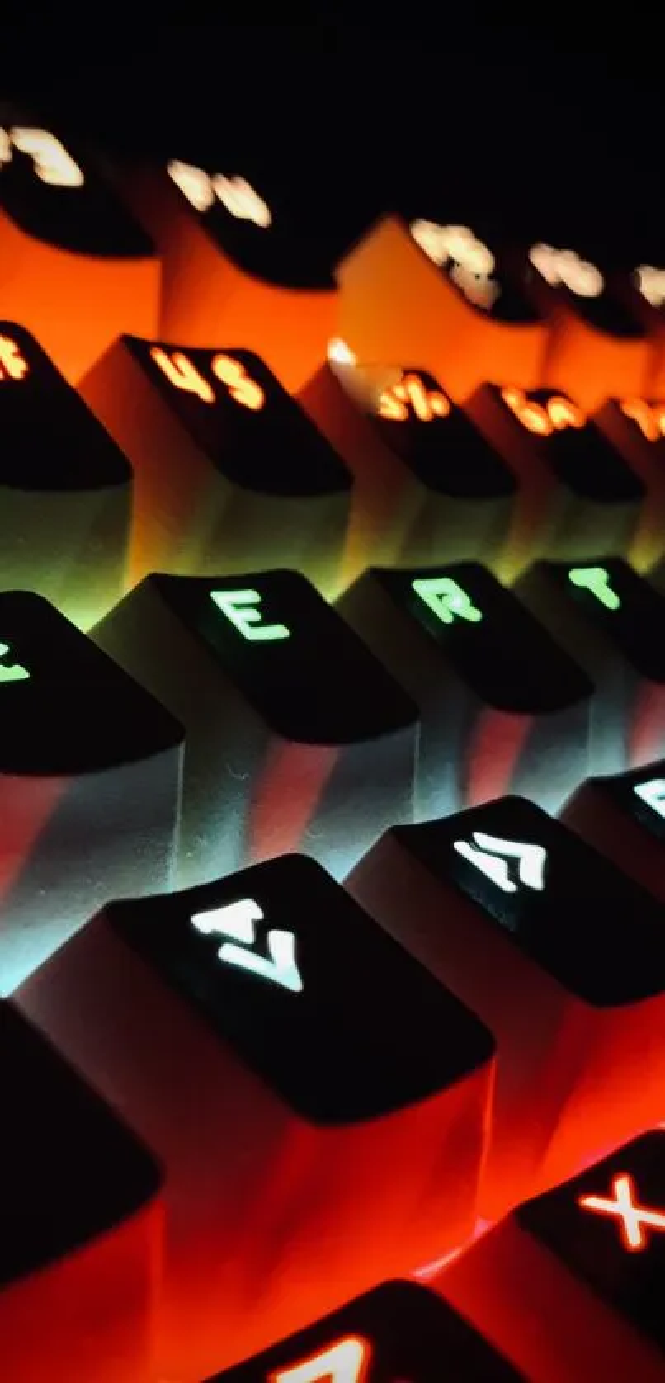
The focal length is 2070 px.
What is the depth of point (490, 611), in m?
0.138
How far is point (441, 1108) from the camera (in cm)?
10.3
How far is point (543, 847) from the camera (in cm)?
12.4
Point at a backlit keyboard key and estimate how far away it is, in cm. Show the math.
Pixel: (269, 717)
Edges: (167, 578), (362, 849)
Size in pixels = sqrt((362 - 167)^2 + (849 - 578)^2) = 334 px
Actual size ≈ 1.9 cm
Depth = focal length * actual size / size in pixels = 2070 * 1.9 / 334 = 11.8 cm
